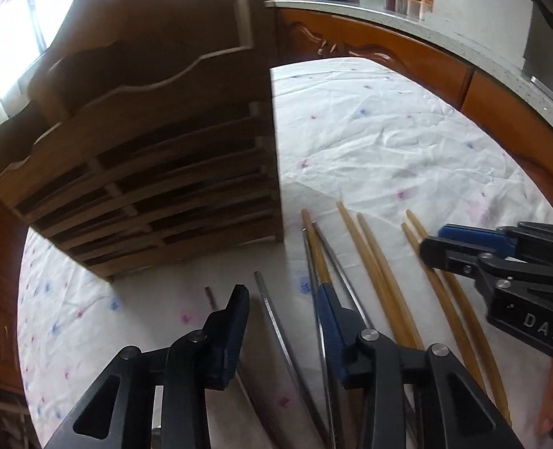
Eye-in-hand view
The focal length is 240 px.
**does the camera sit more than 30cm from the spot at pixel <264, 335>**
no

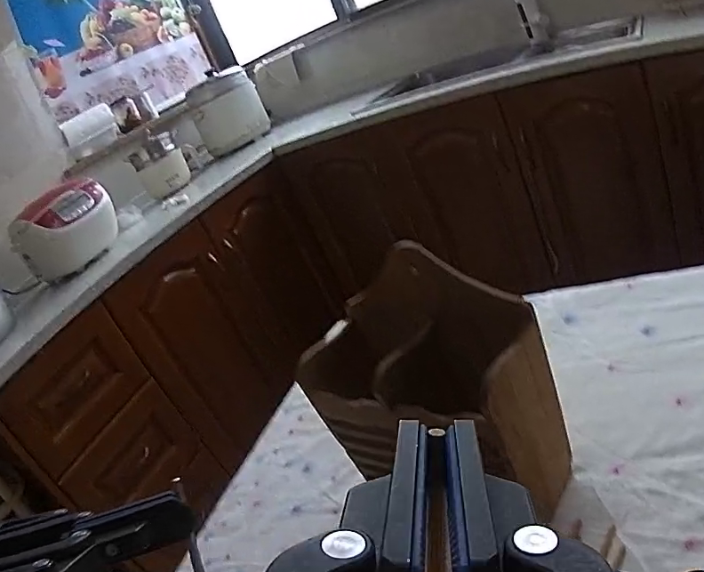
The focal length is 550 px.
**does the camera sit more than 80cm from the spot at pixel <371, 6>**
yes

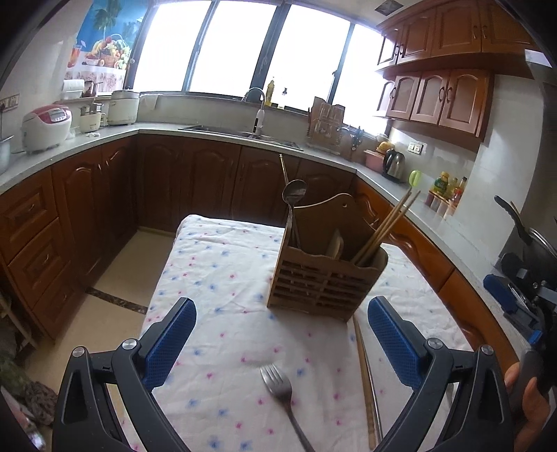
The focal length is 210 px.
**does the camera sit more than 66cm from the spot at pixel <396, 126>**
yes

